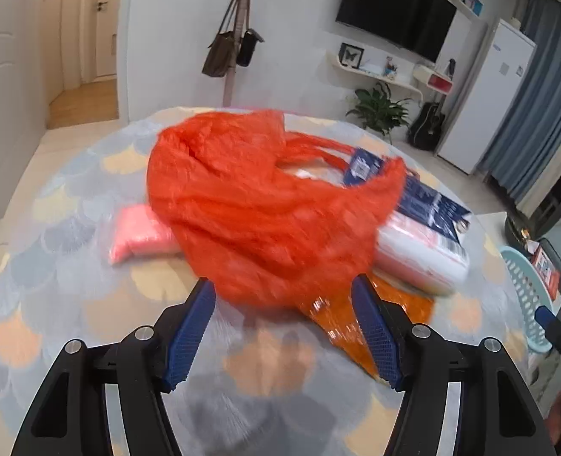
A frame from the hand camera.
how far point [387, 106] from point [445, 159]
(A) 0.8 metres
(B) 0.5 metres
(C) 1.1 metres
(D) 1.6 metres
(C) 1.1 metres
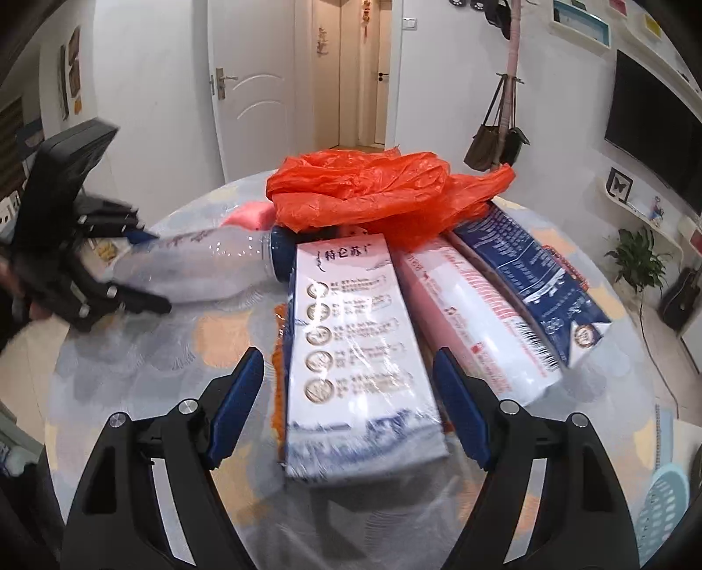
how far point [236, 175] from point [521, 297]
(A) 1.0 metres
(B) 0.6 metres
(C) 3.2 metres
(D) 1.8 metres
(D) 1.8 metres
